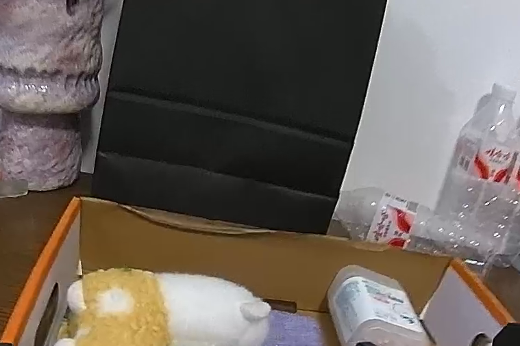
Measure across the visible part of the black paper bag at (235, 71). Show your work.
Real size ≈ 25.0 cm
Opposite edges: (114, 46), (365, 98)
Size in pixels = √((365 − 114)² + (98 − 46)²) = 256 px
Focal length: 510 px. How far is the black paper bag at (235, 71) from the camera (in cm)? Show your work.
Depth = focal length × real size ÷ size in pixels = 510 × 25.0 ÷ 256 = 49.8 cm
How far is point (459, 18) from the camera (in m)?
0.531
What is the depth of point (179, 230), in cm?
39.6
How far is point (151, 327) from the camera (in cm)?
27.5
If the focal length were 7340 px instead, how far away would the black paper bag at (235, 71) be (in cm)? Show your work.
Depth = focal length × real size ÷ size in pixels = 7340 × 25.0 ÷ 256 = 716.8 cm
